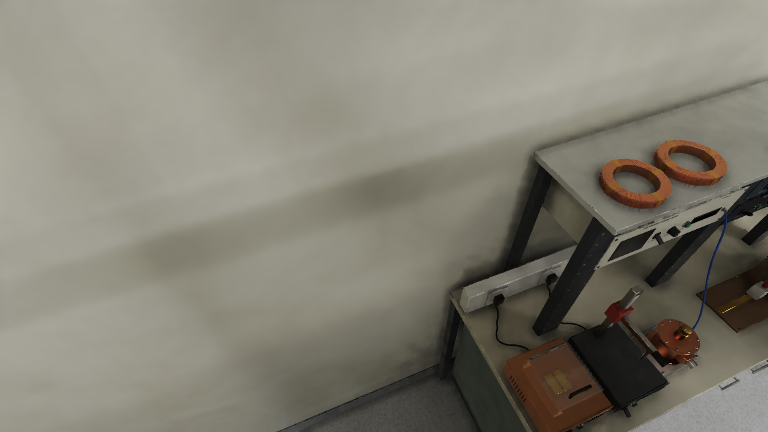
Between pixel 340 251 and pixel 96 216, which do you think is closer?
pixel 96 216

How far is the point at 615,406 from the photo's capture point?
1185 millimetres

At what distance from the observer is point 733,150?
106.1 centimetres

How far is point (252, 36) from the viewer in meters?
0.621

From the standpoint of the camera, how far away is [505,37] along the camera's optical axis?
80.1 cm

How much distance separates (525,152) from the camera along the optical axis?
1096 millimetres

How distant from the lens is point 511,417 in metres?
1.462

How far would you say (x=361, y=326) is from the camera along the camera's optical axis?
147.4cm

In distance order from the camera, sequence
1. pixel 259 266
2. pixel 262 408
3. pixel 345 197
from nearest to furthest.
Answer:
pixel 345 197 < pixel 259 266 < pixel 262 408

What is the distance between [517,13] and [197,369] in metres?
1.366

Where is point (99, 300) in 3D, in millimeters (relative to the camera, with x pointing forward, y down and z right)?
(893, 199, -668)

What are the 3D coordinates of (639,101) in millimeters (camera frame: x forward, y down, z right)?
(1127, -340, 758)

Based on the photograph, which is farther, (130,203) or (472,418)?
(472,418)

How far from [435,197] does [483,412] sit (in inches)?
48.37

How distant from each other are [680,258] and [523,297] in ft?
1.823

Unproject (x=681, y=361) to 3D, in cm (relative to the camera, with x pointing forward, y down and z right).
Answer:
(125.4, 48.0, 98.2)

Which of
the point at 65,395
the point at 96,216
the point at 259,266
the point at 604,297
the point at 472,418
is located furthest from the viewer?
the point at 472,418

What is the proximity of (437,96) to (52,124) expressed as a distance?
0.698m

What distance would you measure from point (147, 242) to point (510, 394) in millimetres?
1158

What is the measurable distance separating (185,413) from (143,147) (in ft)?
3.928

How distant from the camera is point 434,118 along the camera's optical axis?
88.3cm

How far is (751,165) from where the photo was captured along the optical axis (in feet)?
3.338
